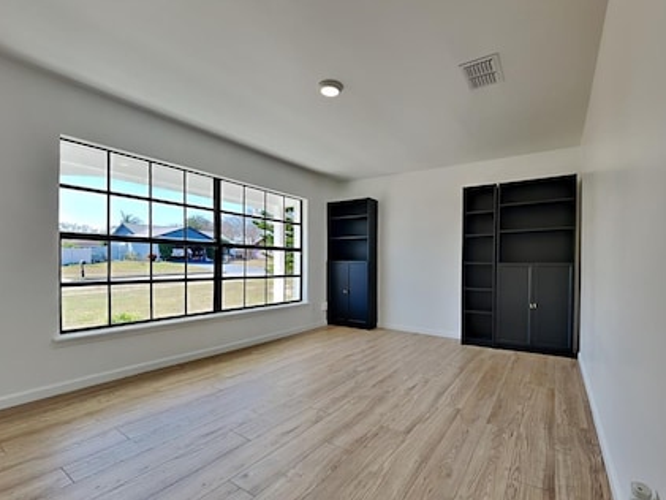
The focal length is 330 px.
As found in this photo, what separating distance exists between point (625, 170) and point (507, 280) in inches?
108

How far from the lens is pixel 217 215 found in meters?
4.07

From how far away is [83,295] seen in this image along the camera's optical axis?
3.15 meters

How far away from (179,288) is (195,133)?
1663 millimetres

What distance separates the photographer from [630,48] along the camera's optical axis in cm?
116

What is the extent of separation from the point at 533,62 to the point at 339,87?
144cm

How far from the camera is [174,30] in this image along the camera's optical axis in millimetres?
2192

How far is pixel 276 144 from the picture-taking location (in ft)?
13.2

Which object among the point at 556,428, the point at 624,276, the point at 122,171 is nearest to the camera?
the point at 624,276

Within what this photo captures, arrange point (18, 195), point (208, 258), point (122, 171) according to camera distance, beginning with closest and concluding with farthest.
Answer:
point (18, 195) < point (122, 171) < point (208, 258)

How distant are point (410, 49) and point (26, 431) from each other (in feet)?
11.3

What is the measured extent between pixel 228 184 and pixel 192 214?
60cm

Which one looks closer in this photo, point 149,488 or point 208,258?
point 149,488

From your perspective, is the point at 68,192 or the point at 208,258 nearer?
the point at 68,192

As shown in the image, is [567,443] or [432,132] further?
[432,132]

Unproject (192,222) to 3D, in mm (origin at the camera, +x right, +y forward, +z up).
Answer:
(-1487, 3863, 302)

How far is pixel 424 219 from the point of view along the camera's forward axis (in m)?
4.76

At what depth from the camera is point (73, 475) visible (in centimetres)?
182

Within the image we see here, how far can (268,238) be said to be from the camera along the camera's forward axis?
4.73m

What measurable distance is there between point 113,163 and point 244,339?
229 cm

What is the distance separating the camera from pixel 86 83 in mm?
2968

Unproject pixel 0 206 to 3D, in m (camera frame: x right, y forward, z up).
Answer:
(-2.32, 2.72, 0.31)

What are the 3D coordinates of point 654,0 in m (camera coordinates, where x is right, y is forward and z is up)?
(1.01, 0.88, 0.78)
